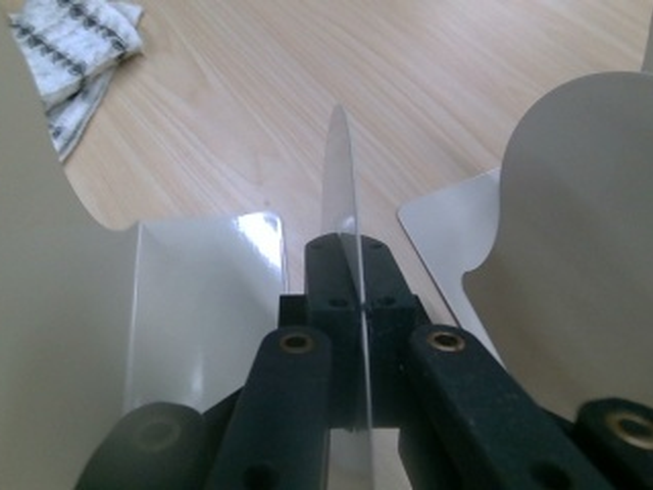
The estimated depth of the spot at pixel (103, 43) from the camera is 11.2 inches.
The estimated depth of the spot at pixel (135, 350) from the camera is 8.9 inches.
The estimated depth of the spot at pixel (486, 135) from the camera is 11.6 inches.
